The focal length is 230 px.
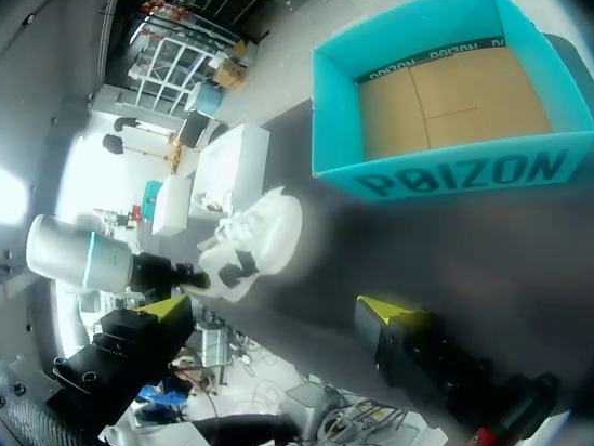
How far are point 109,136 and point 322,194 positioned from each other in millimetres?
4806

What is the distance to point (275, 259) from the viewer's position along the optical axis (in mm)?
362

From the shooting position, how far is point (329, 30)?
166.4 centimetres

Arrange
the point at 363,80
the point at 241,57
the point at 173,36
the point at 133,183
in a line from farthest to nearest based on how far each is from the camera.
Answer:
1. the point at 133,183
2. the point at 241,57
3. the point at 173,36
4. the point at 363,80

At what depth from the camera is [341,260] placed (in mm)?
448

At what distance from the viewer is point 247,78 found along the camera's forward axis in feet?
8.995

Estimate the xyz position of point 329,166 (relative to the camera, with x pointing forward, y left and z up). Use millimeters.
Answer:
(346, -51, 88)

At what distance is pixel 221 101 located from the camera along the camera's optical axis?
329.0 centimetres

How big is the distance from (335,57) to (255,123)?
2152 mm

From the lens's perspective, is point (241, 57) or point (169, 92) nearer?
point (241, 57)

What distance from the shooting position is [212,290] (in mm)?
404

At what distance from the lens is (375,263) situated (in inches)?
15.47

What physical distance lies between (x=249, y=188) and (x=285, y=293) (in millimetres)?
309

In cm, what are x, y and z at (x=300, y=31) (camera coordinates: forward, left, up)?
(201.1, -10.1, 225.1)

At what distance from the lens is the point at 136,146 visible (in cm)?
364.3

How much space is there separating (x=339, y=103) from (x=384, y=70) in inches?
5.98

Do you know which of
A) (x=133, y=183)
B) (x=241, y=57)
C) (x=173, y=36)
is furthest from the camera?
(x=133, y=183)

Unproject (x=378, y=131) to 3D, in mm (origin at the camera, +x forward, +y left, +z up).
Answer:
(410, -165, 179)

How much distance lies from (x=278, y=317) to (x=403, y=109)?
0.553m

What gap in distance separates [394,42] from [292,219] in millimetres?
390

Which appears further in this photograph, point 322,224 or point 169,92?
point 169,92

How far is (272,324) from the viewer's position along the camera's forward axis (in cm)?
56.2

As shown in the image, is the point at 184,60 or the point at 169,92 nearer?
the point at 184,60
